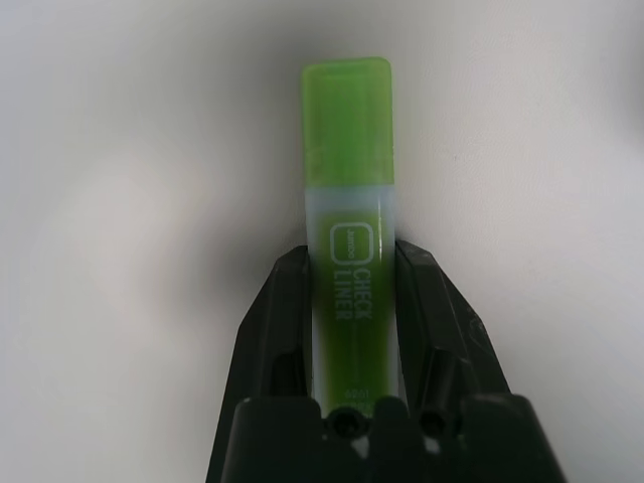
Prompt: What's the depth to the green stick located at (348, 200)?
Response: Approximately 10.4 centimetres

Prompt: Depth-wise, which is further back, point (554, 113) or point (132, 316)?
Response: Point (132, 316)

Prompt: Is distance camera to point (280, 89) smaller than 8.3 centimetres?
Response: No

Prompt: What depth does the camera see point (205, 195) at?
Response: Approximately 11.7 centimetres

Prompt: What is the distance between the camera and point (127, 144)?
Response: Approximately 11.7 centimetres

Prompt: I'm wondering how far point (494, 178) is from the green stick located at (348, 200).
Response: Approximately 4.1 centimetres

